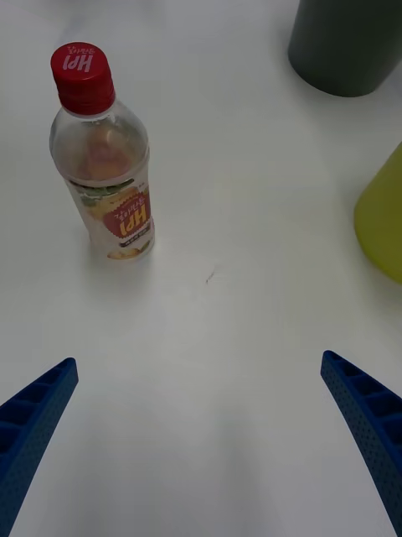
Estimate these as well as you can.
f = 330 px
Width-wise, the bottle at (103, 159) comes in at 6 cm.
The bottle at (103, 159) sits 21 cm from the camera.
